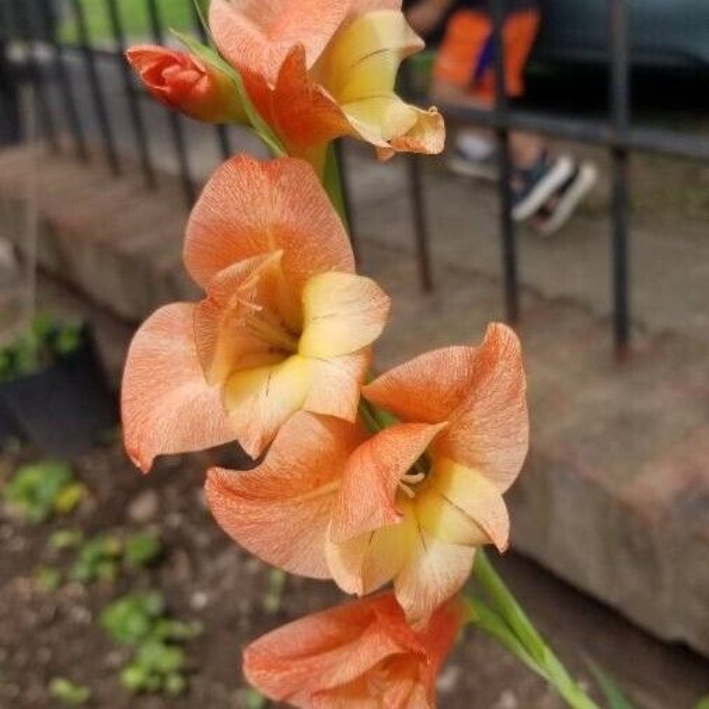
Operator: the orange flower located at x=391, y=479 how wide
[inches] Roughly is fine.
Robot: Approx. 4 in.
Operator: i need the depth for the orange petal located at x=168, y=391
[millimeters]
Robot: Approx. 509 mm.
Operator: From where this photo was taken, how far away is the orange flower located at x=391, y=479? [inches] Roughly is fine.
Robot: Approx. 19 in.
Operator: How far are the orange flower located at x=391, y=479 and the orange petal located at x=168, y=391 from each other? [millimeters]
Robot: Approx. 75 mm.
